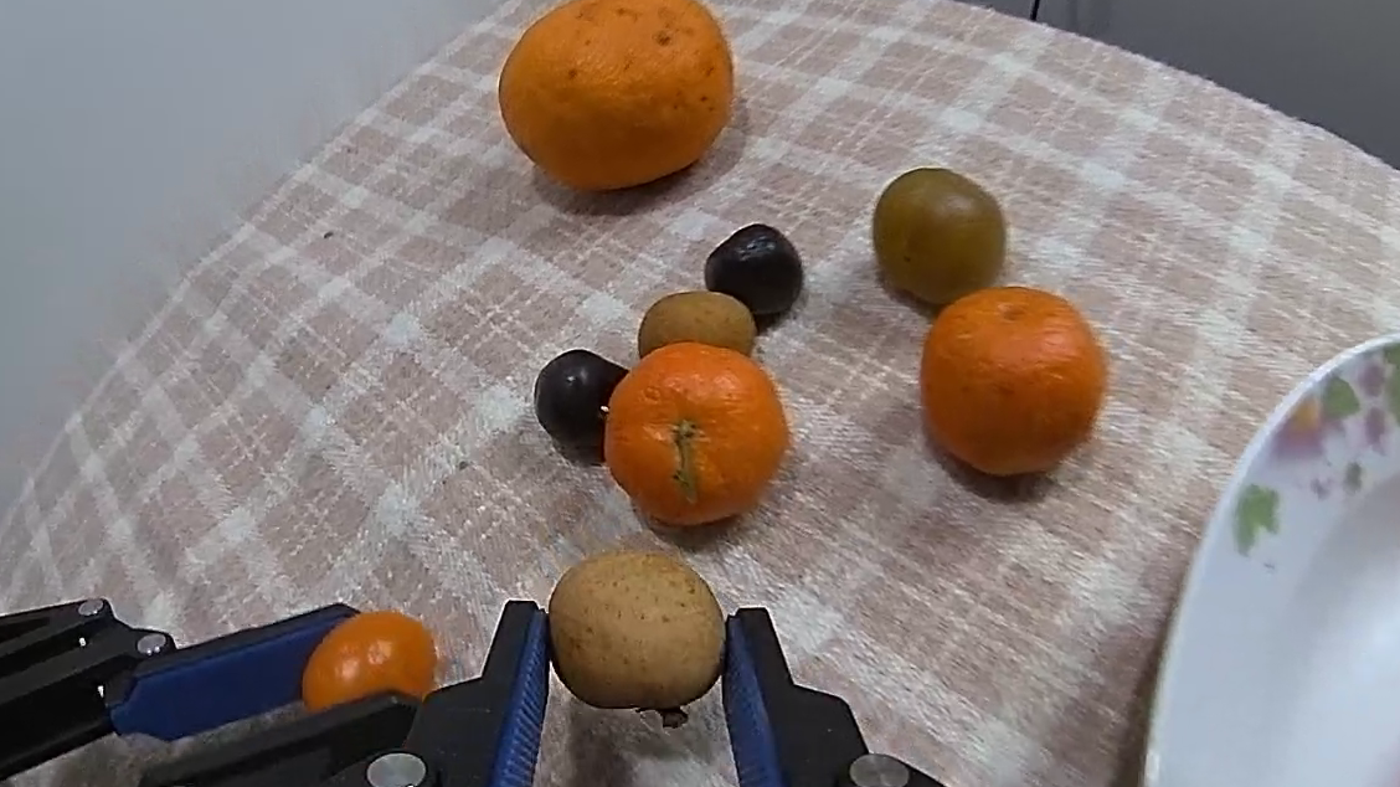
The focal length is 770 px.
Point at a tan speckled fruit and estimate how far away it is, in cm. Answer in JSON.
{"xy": [637, 664], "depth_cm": 10.8}
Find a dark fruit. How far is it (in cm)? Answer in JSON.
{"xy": [578, 397], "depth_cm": 17.3}
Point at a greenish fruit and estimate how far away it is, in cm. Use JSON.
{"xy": [938, 233], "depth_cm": 16.0}
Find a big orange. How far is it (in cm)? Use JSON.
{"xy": [616, 85], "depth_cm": 19.7}
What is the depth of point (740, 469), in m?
0.15
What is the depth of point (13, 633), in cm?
13.5
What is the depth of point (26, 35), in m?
0.21
